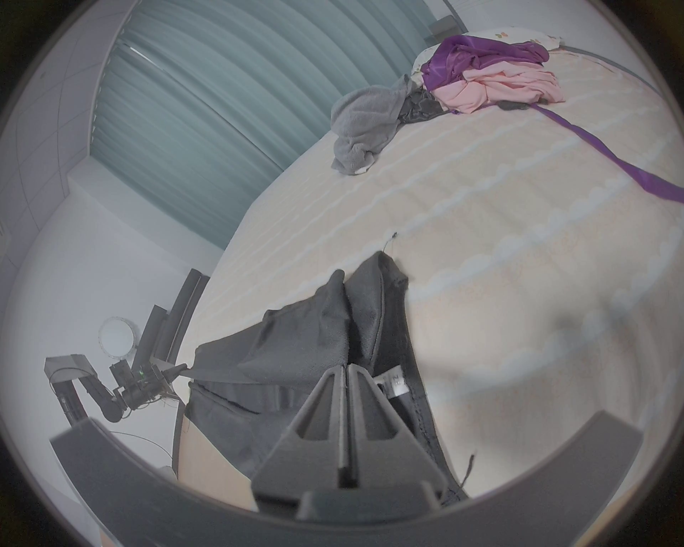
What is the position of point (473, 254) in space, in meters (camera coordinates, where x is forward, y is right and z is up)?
(0.126, 0.104, 0.015)

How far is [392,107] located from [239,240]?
2.816 ft

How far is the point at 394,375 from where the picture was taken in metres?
0.12

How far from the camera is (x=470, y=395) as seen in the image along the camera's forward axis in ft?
0.28

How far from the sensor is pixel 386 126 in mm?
321

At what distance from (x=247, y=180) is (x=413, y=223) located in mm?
1902

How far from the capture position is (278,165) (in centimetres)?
146.0

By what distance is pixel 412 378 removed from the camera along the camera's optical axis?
0.359 ft

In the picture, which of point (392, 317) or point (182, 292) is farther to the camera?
point (182, 292)

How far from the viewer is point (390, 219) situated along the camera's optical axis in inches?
8.18

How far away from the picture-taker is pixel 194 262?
203.6 centimetres

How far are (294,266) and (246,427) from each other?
24.2 centimetres

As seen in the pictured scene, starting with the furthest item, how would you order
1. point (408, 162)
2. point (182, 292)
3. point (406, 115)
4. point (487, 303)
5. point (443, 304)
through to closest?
point (182, 292), point (406, 115), point (408, 162), point (443, 304), point (487, 303)

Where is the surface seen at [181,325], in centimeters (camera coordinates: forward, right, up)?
(166.1, -183.9, -59.7)

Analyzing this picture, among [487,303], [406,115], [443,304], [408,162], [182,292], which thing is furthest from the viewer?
[182,292]

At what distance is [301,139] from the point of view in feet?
4.20

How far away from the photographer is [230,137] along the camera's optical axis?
1210 mm

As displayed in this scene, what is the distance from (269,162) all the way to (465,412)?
1.87m

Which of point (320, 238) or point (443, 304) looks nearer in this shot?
point (443, 304)

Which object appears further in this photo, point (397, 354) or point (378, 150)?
point (378, 150)

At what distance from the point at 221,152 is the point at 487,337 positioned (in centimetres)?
205.0

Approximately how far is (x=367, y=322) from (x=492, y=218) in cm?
13.6

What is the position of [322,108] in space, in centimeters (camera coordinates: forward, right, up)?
(108.2, -13.6, 122.9)
